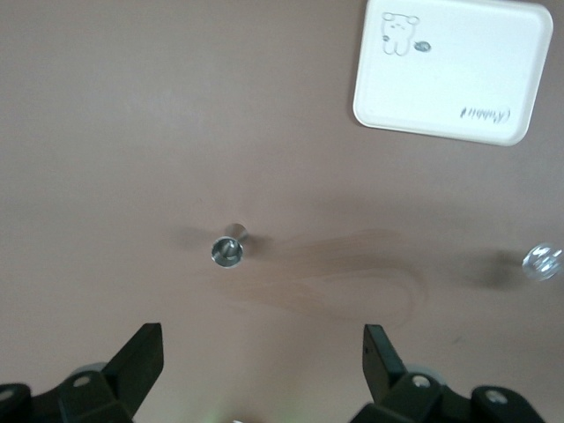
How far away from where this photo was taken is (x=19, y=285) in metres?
0.63

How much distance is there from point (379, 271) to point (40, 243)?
62.6cm

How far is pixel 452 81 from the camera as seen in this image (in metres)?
0.58

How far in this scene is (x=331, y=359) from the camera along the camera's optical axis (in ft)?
2.22

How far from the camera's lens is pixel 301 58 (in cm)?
56.7

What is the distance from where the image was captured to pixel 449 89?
58.0 centimetres

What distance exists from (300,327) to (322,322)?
0.04 metres

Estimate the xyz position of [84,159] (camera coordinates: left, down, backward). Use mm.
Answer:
(349, -96, -589)

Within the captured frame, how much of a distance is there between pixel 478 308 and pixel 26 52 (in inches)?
36.38

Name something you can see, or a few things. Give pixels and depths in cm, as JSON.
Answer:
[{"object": "jigger", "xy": [228, 249], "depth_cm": 51.9}]

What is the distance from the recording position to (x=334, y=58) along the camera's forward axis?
568mm

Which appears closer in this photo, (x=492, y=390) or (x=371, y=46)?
(x=492, y=390)

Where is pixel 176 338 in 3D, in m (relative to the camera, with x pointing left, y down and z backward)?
(0.210, 0.240, -0.659)

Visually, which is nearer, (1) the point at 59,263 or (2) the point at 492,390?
(2) the point at 492,390

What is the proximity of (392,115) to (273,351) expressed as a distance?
493mm

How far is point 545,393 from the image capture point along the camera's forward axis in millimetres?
702

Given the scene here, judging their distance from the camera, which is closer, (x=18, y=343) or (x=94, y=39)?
(x=94, y=39)

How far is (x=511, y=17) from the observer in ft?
1.84
